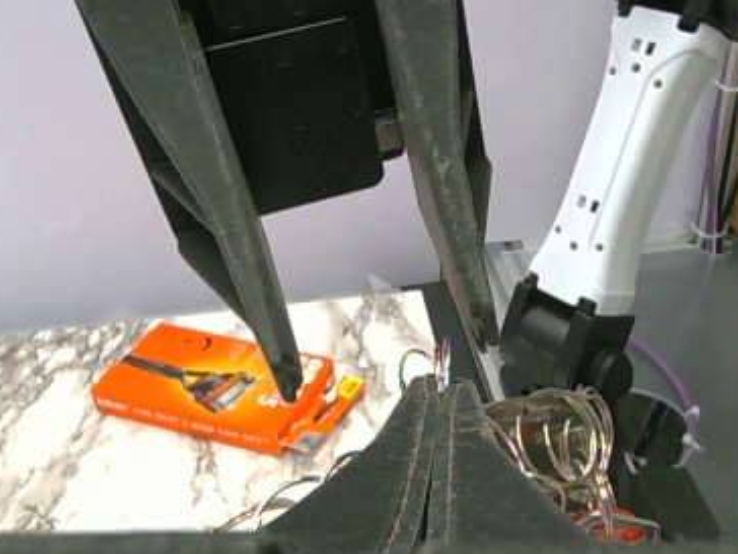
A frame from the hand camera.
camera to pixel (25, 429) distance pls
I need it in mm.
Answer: ~689 millimeters
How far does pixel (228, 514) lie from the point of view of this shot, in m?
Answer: ~0.59 meters
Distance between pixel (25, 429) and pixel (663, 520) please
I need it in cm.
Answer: ~51 centimeters
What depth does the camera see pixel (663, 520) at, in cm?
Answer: ~54 centimeters
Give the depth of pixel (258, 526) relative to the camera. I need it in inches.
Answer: ~23 inches
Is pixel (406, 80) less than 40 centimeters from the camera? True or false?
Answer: true
